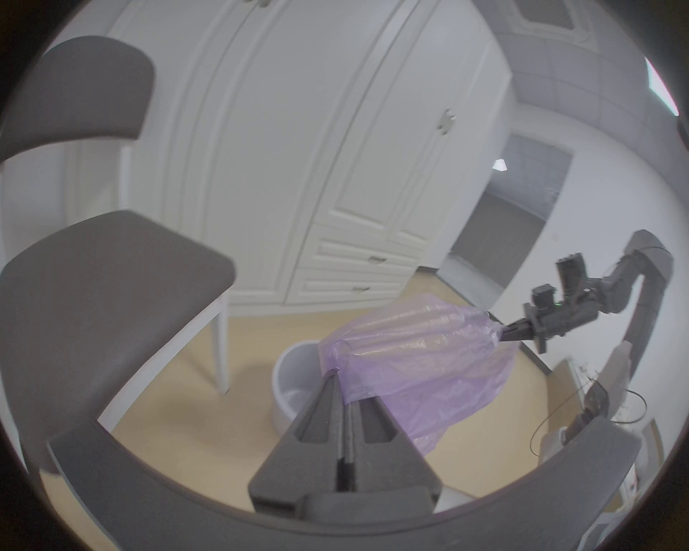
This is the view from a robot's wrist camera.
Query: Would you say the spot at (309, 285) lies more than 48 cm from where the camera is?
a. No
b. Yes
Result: b.
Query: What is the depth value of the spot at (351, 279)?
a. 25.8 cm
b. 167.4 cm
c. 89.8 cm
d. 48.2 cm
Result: c.
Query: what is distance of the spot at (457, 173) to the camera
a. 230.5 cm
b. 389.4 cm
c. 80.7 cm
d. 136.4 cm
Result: c.
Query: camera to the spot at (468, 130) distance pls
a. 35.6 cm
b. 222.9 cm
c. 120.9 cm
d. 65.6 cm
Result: d.
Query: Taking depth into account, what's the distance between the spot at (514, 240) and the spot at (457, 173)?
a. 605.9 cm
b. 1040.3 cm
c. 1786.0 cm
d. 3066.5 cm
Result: a.
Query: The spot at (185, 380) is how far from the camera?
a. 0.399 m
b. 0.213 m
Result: a.
